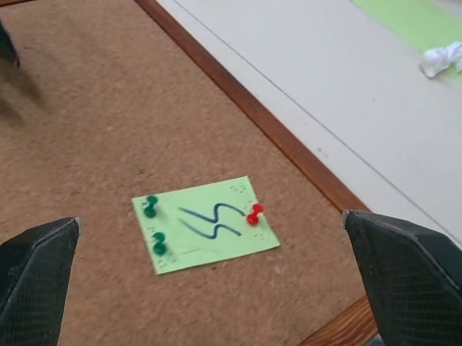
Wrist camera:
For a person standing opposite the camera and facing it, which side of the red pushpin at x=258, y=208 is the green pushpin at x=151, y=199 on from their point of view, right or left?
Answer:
Right.
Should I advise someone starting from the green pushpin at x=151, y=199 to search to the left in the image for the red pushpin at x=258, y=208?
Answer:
No.
